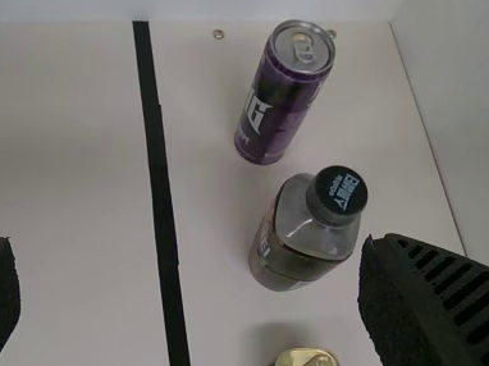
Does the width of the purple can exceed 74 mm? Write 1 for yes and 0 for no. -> 0
